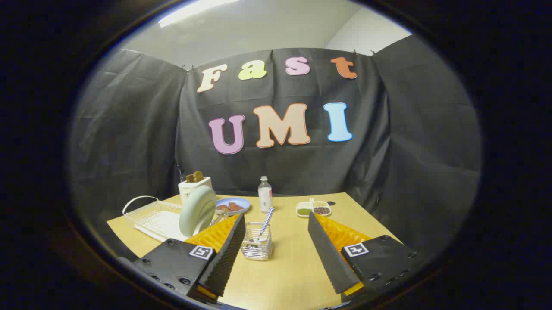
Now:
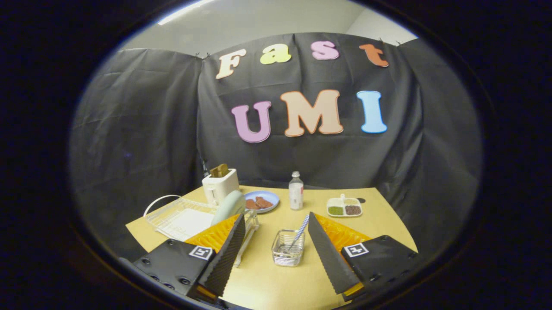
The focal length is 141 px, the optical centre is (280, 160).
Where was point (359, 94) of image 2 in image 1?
[325, 106]
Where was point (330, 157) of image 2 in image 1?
[298, 166]
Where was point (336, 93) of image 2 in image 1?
[304, 106]
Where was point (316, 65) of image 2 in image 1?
[288, 80]
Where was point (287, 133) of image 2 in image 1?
[258, 145]
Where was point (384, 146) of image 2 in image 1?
[350, 153]
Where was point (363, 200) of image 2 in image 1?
[332, 203]
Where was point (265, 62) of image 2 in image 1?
[242, 78]
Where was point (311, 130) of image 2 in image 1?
[281, 141]
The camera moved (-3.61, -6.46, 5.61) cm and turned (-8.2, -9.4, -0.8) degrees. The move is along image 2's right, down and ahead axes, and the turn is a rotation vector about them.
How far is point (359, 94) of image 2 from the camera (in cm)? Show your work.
In image 1: (325, 106)
Lens distortion: too large to triangulate
Estimated depth ≈ 70.0 cm
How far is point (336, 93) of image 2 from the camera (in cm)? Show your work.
In image 1: (304, 106)
Lens distortion: too large to triangulate
Estimated depth ≈ 75.3 cm
